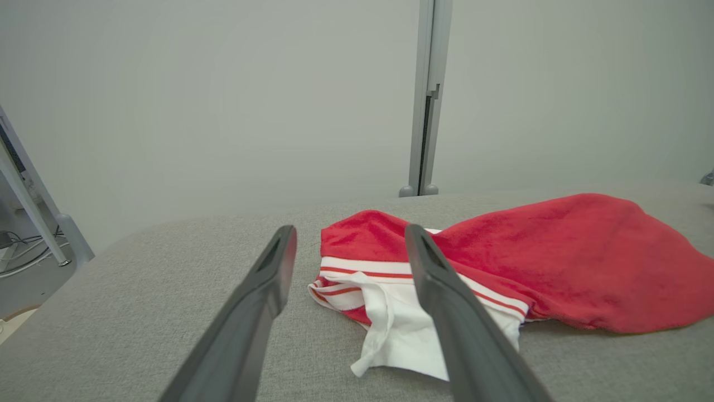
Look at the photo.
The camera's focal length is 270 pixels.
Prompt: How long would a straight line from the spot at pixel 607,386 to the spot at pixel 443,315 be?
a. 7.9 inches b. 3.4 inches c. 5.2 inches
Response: a

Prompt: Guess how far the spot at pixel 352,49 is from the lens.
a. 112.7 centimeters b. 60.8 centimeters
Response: b

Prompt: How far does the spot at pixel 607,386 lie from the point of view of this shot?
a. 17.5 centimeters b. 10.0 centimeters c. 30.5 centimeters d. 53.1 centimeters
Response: a

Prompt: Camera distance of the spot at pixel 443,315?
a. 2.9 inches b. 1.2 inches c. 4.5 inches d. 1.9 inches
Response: a

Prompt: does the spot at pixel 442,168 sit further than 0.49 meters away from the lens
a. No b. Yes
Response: b

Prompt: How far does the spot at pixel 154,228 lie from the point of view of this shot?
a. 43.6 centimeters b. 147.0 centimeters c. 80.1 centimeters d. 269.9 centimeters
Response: a

